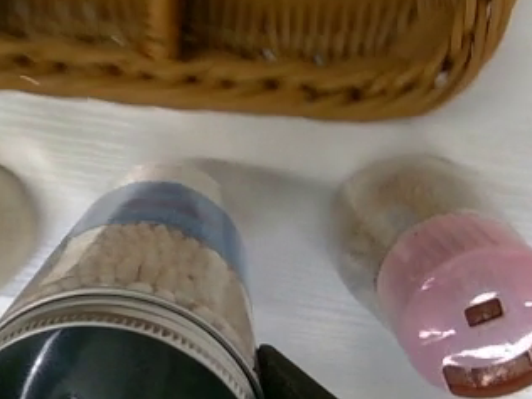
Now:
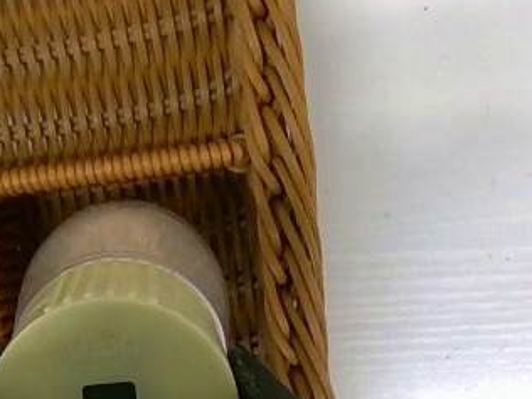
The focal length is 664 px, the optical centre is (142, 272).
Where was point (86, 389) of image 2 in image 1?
moved
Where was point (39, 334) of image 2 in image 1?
moved
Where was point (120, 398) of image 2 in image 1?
moved
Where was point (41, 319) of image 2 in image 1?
moved
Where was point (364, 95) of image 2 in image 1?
out of view
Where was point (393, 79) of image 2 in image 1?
out of view
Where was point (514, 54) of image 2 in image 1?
out of view
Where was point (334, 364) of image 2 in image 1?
out of view
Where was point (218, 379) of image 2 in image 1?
moved
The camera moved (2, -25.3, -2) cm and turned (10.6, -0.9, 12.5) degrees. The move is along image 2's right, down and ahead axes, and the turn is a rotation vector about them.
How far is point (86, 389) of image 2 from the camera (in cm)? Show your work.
Same point in image 1: it moved, so can't triangulate
Depth ≈ 11.6 cm
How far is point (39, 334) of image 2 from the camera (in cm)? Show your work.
Same point in image 1: it moved, so can't triangulate
Depth ≈ 11.5 cm
